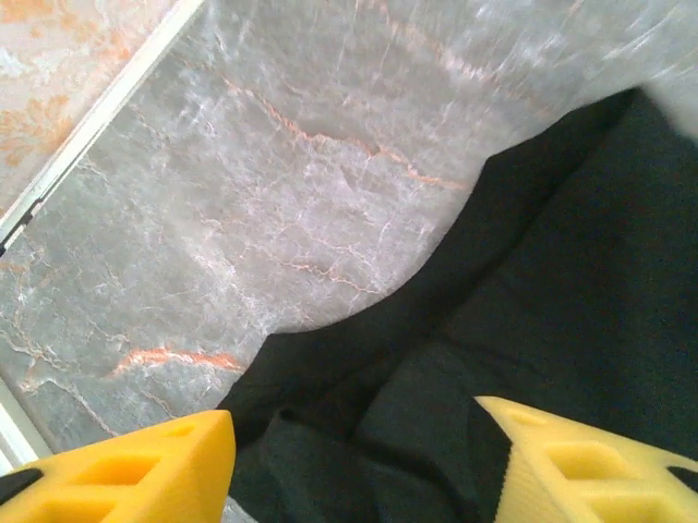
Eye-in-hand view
the spot at pixel (515, 109) camera distance ... 0.171 m
more distant of the t-shirt at (567, 283) / the spot at pixel (226, 416) ... The t-shirt at (567, 283)
nearer of the spot at pixel (105, 258) and the spot at pixel (632, 341) ... The spot at pixel (632, 341)
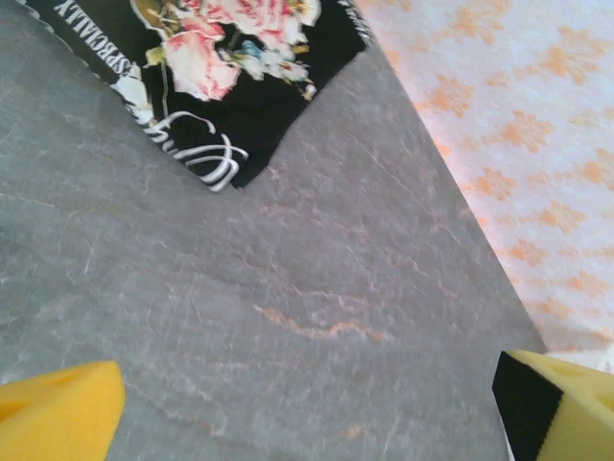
the spot at pixel (364, 181) camera distance ... 0.405 m
more distant of the spot at pixel (29, 40) / the spot at pixel (433, 122) ... The spot at pixel (433, 122)
nearer of the spot at pixel (182, 16) and the spot at pixel (503, 276) ... The spot at pixel (182, 16)
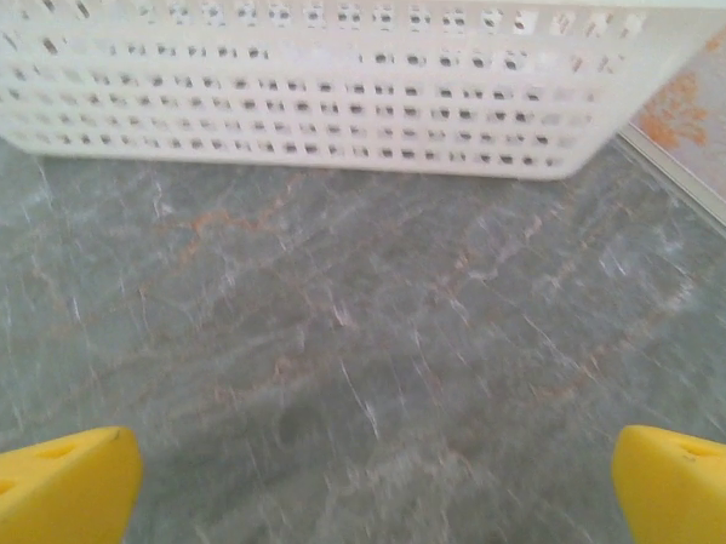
the basket at (297, 95) camera distance ... 0.180 m
more distant of the spot at pixel (291, 439) / the spot at pixel (107, 201) ... The spot at pixel (107, 201)
nearer of the spot at pixel (719, 250) and the spot at pixel (399, 389) ... The spot at pixel (399, 389)
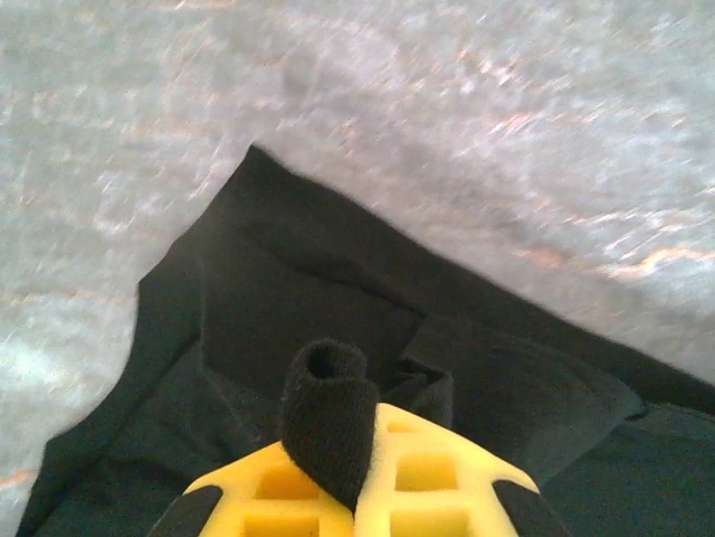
the grey marbled desk at (469, 112) camera distance ... 0.288 m
